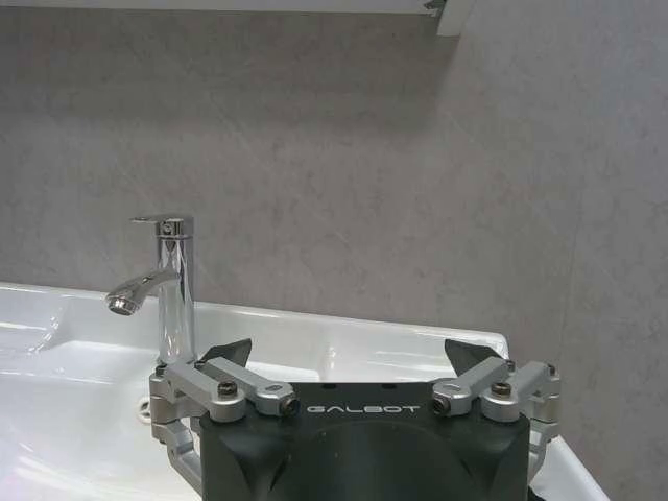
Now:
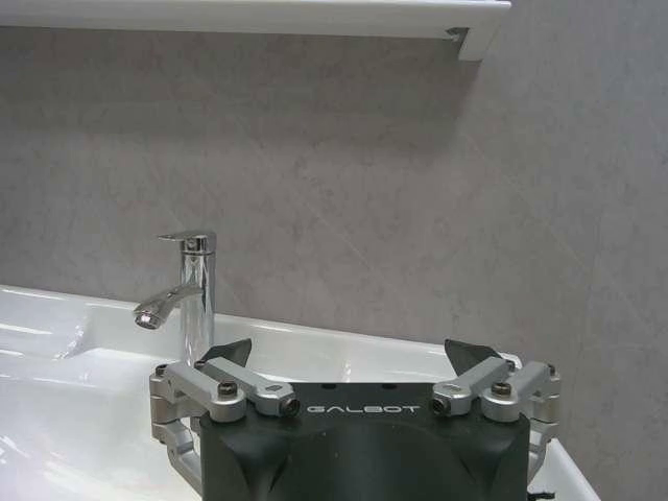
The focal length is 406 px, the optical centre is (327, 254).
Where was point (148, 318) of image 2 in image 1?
[122, 304]
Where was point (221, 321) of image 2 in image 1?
[202, 309]
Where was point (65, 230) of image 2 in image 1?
[36, 219]
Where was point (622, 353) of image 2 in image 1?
[605, 328]
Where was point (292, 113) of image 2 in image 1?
[269, 92]
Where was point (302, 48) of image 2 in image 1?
[277, 25]
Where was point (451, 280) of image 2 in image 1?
[434, 260]
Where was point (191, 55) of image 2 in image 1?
[163, 34]
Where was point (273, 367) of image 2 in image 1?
[257, 355]
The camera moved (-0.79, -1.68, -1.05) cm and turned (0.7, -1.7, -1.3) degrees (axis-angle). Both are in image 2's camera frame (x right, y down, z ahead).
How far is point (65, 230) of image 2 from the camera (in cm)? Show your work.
Same point in image 1: (36, 219)
Lens distortion: small
Without the rotation = (36, 219) rotated by (-0.7, 1.7, 1.3) degrees = (55, 218)
Disparity in y = 218 - 230 = -12 px
Pixels from centre = 218 - 254 = -36 px
Depth = (focal length · move down - pixels from centre · move ahead) / disparity = (406 · (-1.68) - (-36) · (-1.05)) / (-12) = (-682.08 - 37.8) / (-12) = -719.88 / (-12) = 60.0 cm
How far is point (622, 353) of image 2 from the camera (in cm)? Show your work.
Same point in image 1: (605, 328)
Lens distortion: small
Without the rotation = (605, 328) rotated by (-0.7, 1.7, 1.3) degrees = (622, 341)
Disparity in y = 341 - 353 = -12 px
Pixels from centre = 341 - 254 = 87 px
Depth = (focal length · move down - pixels from centre · move ahead) / disparity = (406 · (-1.68) - 87 · (-1.05)) / (-12) = (-682.08 - (-91.35)) / (-12) = -590.73 / (-12) = 49.2 cm
